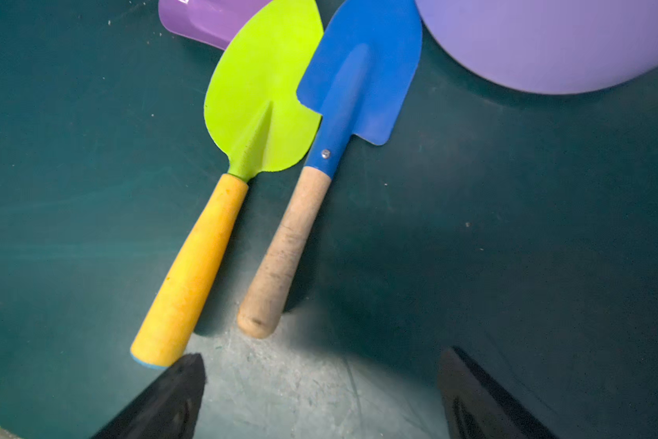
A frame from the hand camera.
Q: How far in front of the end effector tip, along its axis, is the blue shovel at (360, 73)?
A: 121 mm
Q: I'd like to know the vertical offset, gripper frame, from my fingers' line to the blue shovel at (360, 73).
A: 93 mm up
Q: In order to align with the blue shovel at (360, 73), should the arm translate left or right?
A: right
